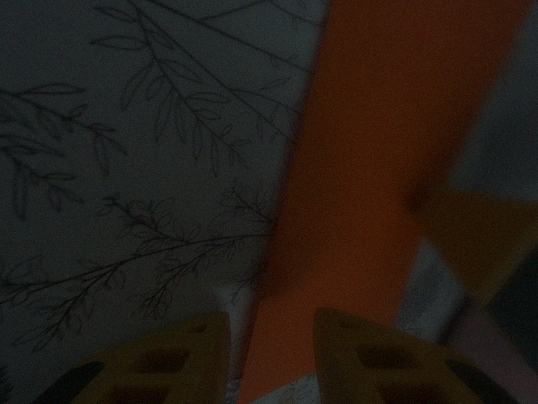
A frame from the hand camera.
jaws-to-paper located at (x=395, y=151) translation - right by 4.2 centimeters, then up by 3.9 centimeters, then forward by 4.1 centimeters
